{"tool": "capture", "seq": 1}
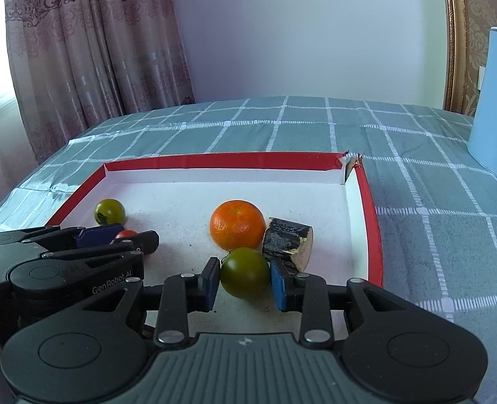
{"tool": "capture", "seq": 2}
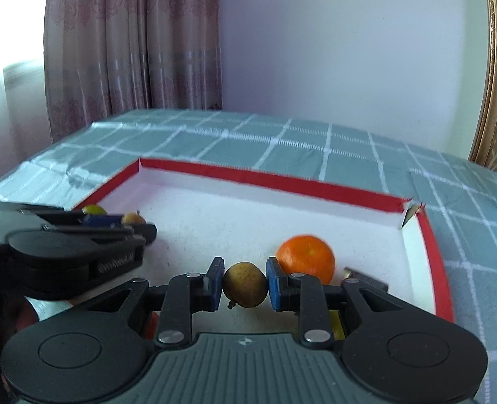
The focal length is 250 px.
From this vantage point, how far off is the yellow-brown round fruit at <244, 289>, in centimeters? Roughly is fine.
The camera is 12 cm from the yellow-brown round fruit at <244, 289>.

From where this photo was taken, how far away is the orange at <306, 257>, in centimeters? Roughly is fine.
Depth: 16 cm.

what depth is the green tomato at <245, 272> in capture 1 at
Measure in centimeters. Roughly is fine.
13 cm from the camera.

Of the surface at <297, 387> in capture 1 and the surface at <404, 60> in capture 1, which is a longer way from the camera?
The surface at <404, 60> in capture 1, by depth.

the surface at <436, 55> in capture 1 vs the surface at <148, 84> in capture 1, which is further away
Looks like the surface at <148, 84> in capture 1.

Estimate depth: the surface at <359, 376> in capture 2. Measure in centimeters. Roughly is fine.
It's 4 cm away.

